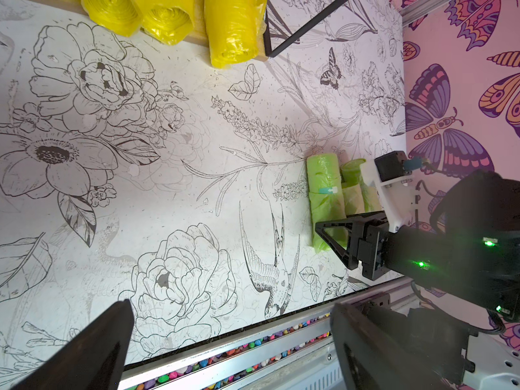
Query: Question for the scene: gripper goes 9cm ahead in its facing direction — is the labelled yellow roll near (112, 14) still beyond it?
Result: Yes
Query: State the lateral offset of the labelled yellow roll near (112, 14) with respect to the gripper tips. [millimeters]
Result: left: 109
